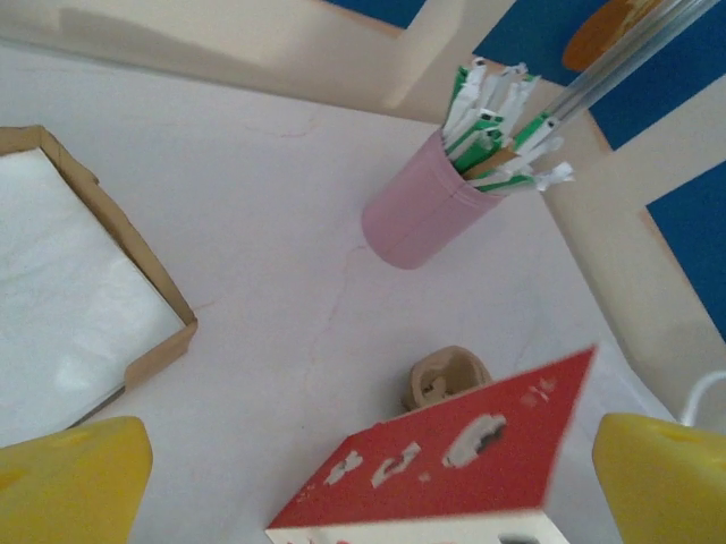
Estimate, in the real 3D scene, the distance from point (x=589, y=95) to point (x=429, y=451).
76.4 cm.

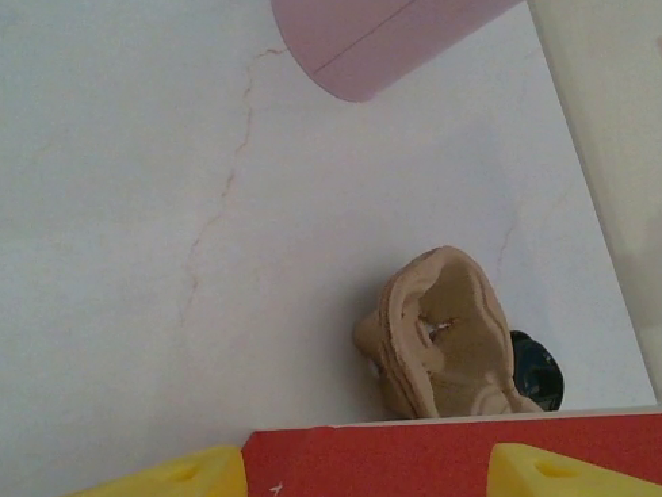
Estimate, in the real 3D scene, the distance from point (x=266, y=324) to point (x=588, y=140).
57.0 cm.

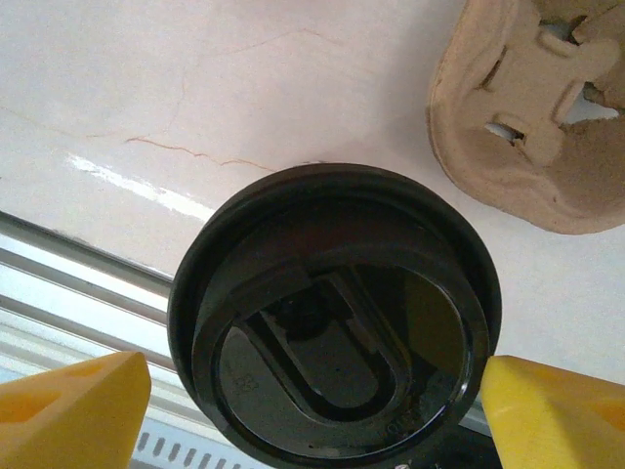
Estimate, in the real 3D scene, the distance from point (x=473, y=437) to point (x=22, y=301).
29.6 cm.

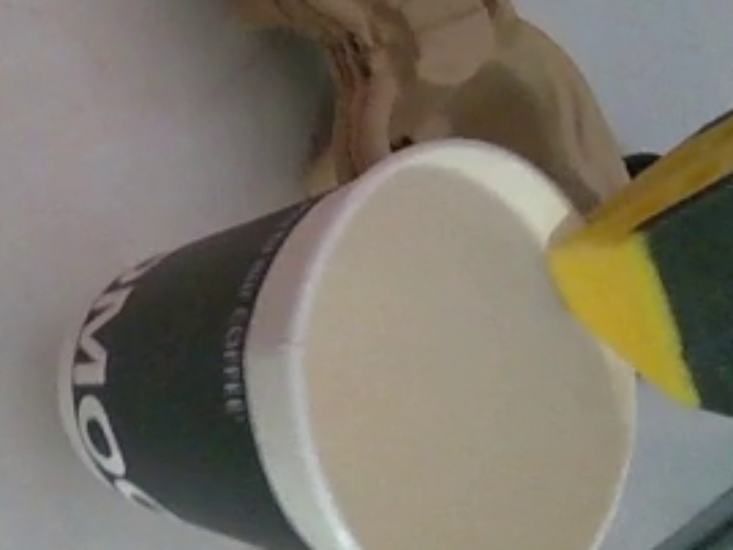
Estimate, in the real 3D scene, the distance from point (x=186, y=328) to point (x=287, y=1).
13.6 cm.

